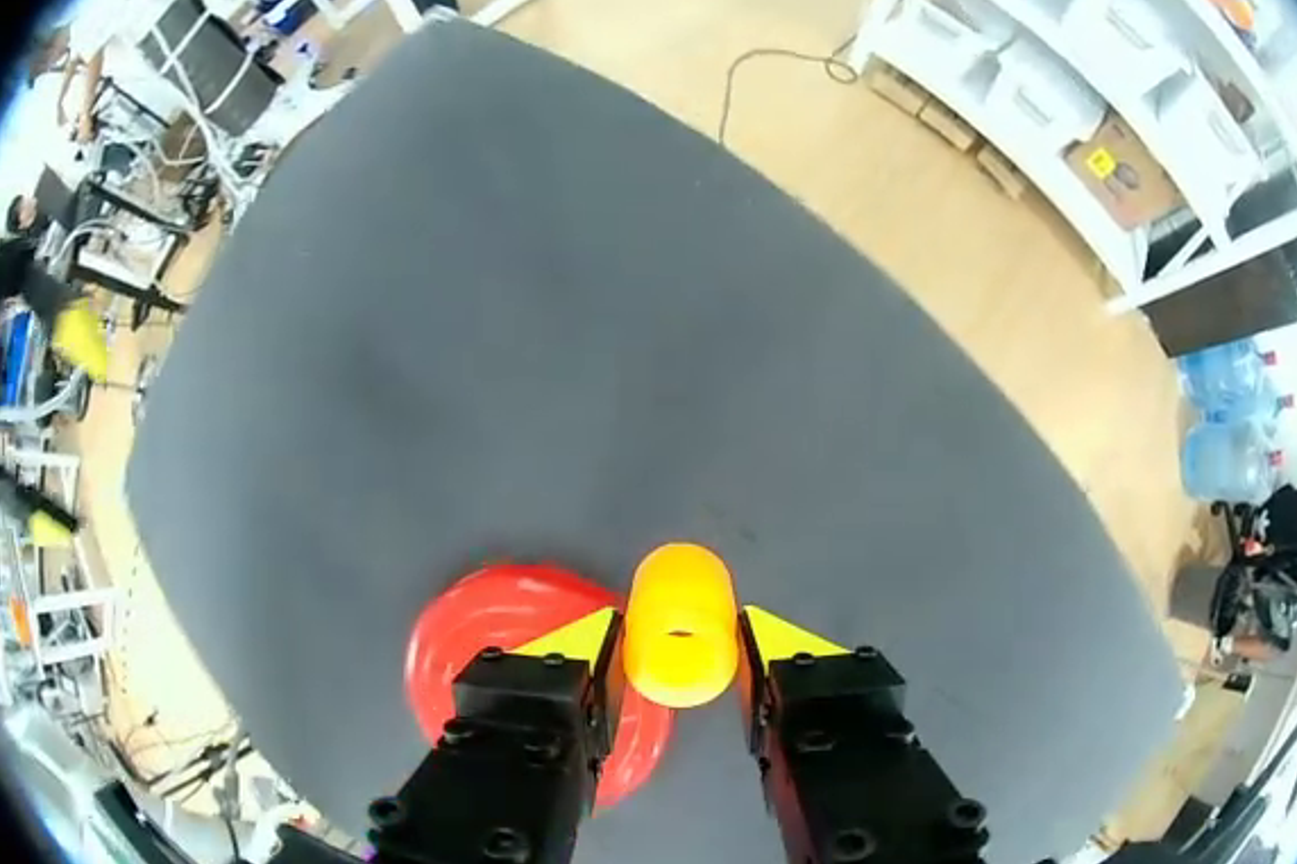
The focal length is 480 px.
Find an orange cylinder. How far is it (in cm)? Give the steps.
Position in the image: (681, 622)
Opposite edges: (626, 625), (738, 625)
Size in pixels = 738 - 626 = 112 px
Physical size: about 2.6 cm
Distance = focal length * physical size / size in pixels = 480 * 2.6 / 112 = 11.1 cm
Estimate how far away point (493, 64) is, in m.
0.285
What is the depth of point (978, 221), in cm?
105.5
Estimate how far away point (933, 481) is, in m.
0.278
